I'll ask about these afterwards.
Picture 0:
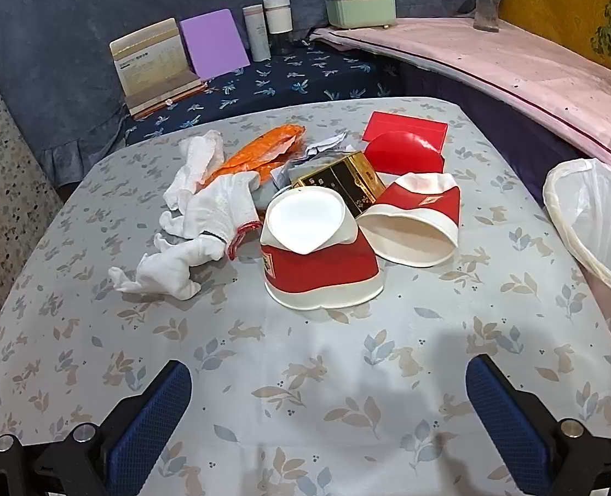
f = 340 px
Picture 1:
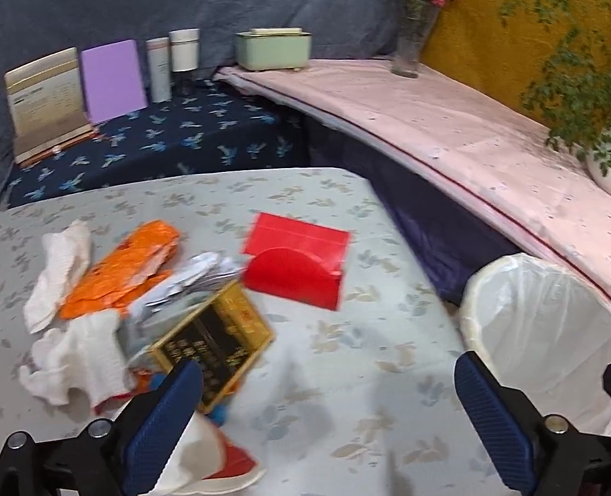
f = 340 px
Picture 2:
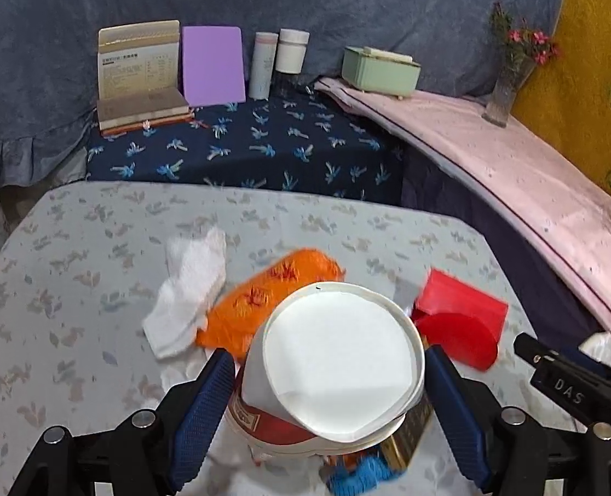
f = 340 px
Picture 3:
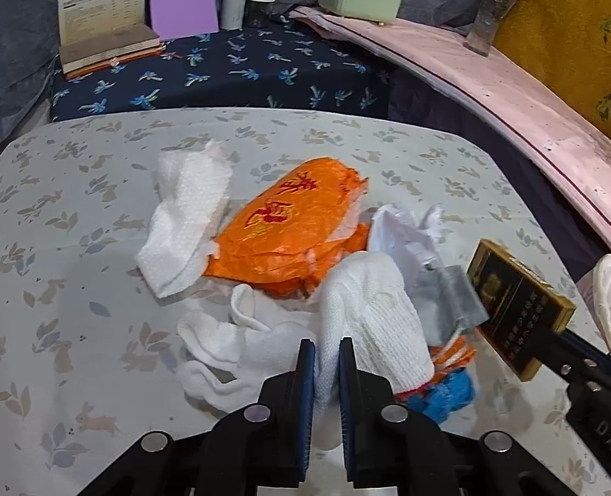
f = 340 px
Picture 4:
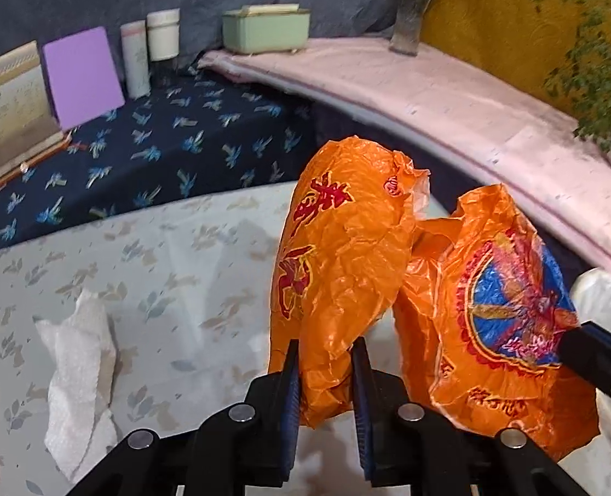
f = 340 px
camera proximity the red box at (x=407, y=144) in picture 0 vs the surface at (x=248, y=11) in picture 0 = red box at (x=407, y=144) in picture 0
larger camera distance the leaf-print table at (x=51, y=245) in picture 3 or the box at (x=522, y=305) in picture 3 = leaf-print table
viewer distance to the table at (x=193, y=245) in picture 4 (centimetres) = 31
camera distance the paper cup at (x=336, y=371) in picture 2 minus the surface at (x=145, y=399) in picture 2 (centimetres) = -13
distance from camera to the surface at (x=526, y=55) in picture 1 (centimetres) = 74
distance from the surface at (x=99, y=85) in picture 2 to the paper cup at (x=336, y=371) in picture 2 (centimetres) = 85
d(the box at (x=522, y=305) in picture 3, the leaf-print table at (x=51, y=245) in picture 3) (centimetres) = 34
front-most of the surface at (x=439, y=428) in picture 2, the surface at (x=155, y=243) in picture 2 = surface at (x=439, y=428) in picture 2
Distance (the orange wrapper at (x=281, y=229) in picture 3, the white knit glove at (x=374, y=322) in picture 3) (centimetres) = 11
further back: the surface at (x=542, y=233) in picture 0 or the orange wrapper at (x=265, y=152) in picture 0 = orange wrapper at (x=265, y=152) in picture 0
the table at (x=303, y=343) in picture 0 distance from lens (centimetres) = 23
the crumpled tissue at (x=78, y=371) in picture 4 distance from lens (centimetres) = 18
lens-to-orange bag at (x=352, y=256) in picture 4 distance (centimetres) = 11
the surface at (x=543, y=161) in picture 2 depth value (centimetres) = 78
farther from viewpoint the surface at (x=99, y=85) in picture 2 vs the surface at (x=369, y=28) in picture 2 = surface at (x=369, y=28) in picture 2
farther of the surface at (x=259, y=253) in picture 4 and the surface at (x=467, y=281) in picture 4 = surface at (x=259, y=253) in picture 4
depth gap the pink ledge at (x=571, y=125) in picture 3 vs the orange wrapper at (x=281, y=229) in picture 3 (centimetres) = 39
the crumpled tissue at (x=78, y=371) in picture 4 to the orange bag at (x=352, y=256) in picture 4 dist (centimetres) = 20
